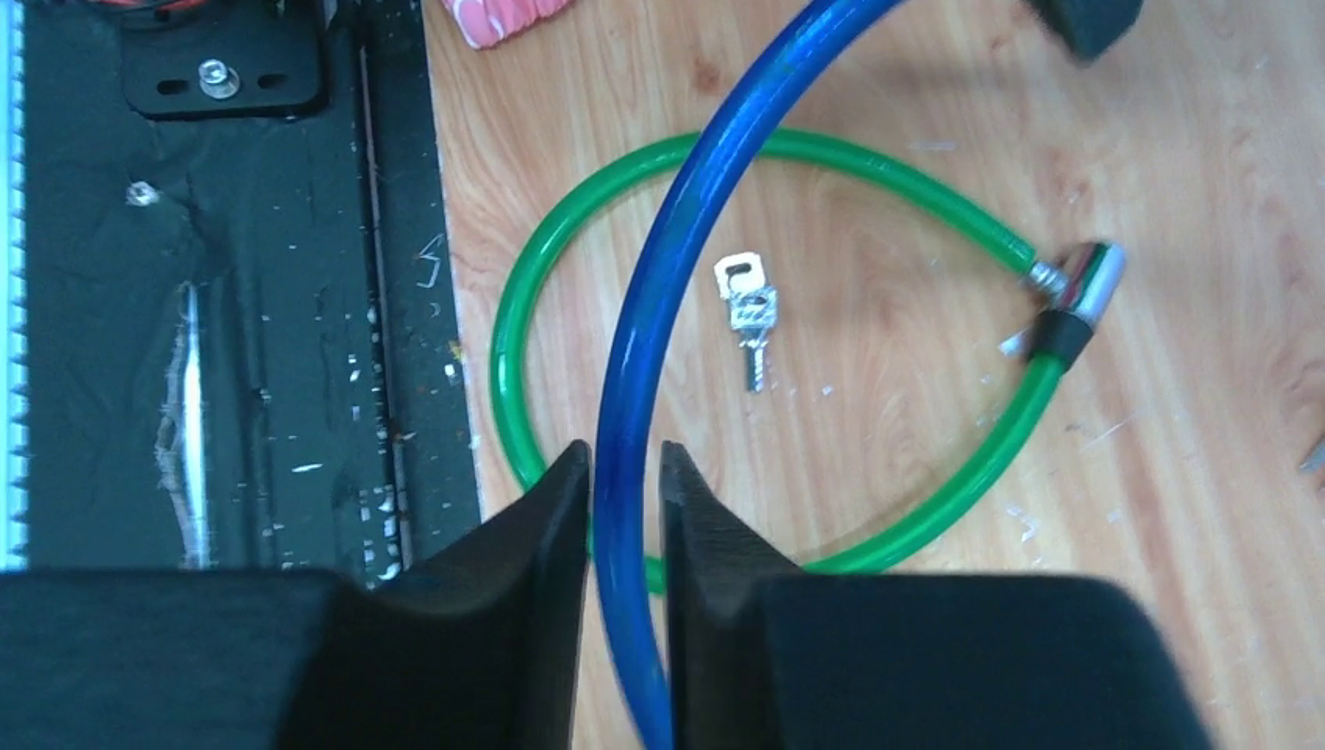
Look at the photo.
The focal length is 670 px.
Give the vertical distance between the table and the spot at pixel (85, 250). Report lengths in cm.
It's 0.0 cm up.

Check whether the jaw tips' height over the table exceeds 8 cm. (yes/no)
yes

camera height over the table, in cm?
It's 25.6 cm up.

